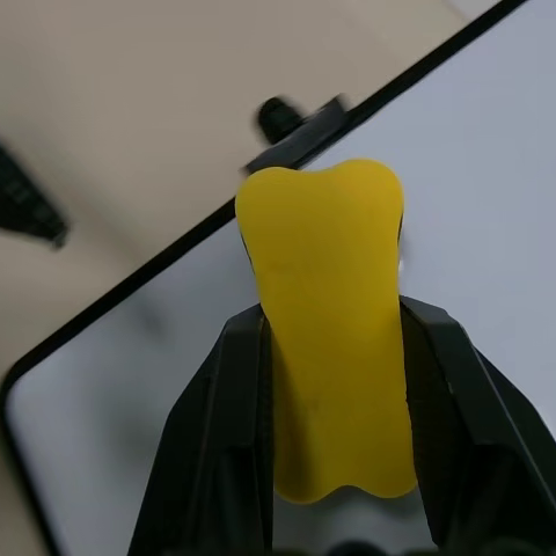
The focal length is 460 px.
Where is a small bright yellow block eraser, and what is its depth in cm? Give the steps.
Location: (320, 231)
Opposite edges: (317, 171), (336, 488)
Apparent span = √((336 - 317)² + (488 - 171)²) = 318 px
Real span ≈ 6.5 cm
Depth = focal length · real span / apparent span = 460 · 6.5 / 318 = 9.4 cm
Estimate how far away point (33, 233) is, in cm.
9.7
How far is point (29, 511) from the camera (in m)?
0.12
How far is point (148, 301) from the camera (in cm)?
12.5
